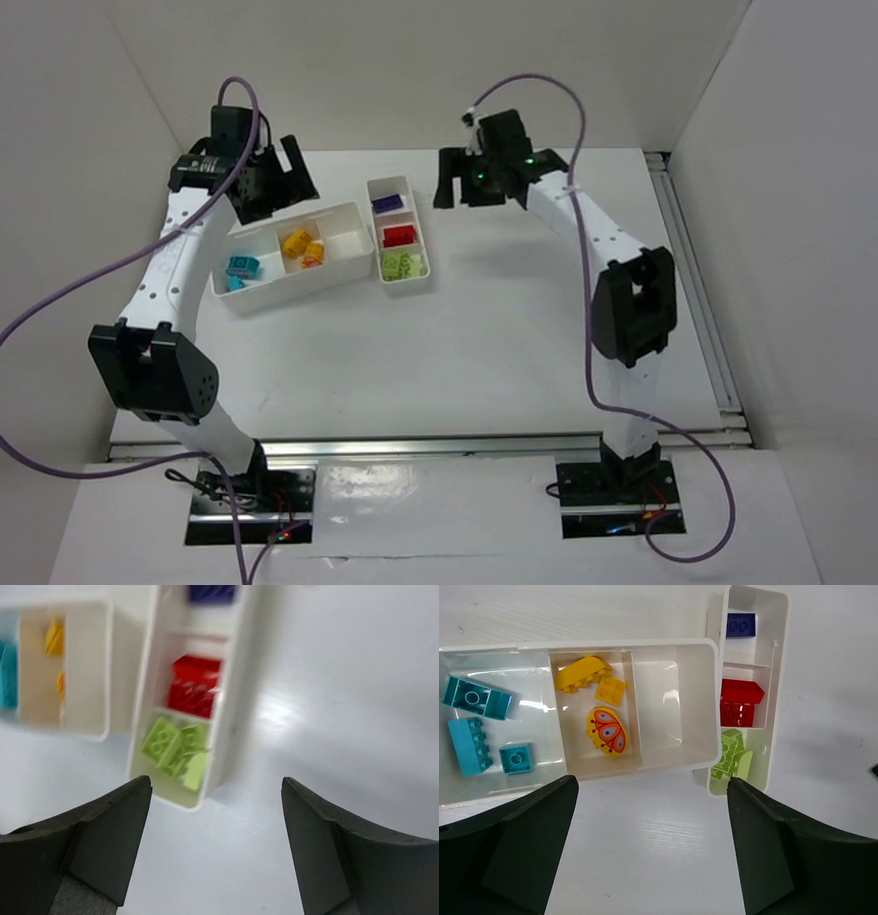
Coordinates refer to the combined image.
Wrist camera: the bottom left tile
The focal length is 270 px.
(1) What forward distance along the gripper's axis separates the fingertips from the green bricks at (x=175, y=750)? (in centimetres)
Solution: 12.1 cm
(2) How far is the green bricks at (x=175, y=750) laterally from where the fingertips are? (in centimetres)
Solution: Left 5.4 cm
